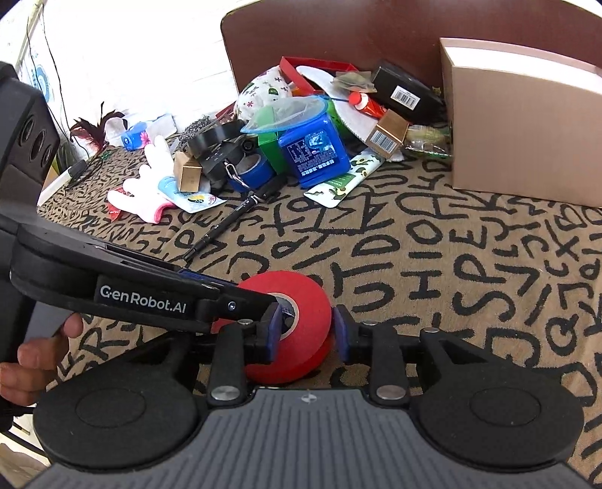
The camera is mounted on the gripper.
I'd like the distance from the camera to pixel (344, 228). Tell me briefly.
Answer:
Approximately 0.226 m.
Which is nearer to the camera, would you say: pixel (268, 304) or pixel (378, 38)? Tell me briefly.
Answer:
Pixel (268, 304) is closer to the camera.
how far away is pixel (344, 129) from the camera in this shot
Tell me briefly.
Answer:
Approximately 0.305 m.
